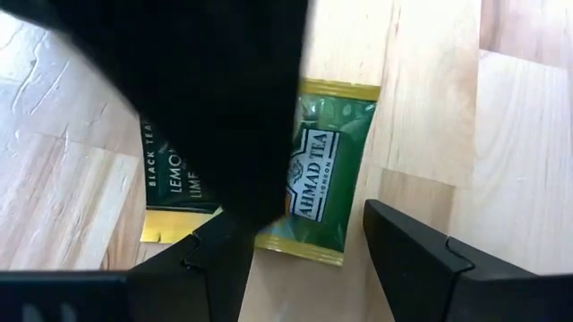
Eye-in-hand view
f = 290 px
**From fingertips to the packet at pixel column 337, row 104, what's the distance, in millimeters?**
Approx. 41 millimeters

